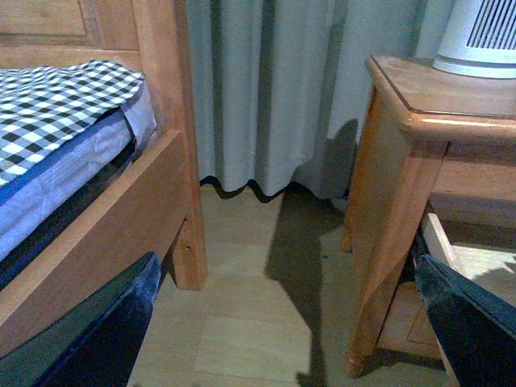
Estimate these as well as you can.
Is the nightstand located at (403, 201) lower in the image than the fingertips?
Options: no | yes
no
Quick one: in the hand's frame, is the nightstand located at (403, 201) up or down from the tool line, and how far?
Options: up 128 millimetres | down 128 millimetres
down 128 millimetres
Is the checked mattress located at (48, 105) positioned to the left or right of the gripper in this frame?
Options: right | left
left
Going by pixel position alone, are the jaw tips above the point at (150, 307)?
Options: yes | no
yes
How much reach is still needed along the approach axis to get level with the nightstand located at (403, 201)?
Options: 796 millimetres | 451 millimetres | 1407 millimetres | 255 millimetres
255 millimetres
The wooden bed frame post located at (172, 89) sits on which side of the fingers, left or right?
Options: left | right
left
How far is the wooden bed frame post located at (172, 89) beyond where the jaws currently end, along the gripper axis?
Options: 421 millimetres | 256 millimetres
421 millimetres
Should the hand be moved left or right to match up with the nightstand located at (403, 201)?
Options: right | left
right
